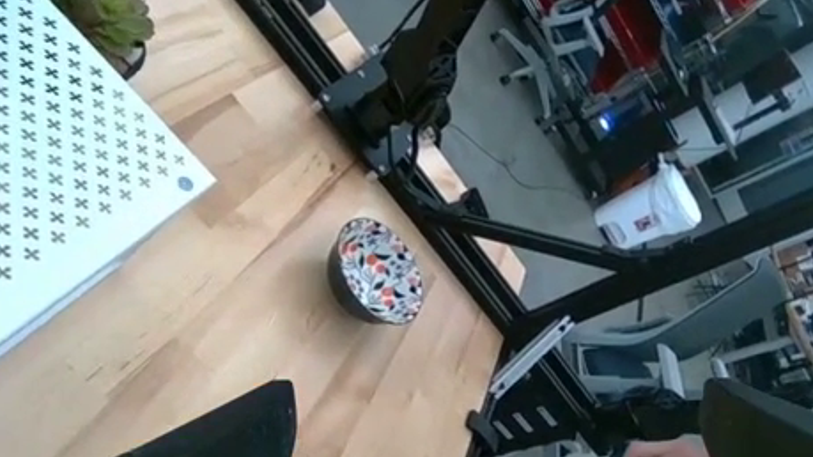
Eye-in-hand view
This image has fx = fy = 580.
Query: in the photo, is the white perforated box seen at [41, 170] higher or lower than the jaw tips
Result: higher
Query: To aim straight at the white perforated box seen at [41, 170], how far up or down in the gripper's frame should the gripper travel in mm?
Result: 23 millimetres up
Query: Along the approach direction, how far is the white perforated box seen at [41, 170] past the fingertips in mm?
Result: ~201 millimetres
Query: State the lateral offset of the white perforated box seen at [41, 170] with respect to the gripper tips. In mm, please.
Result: 222 millimetres left
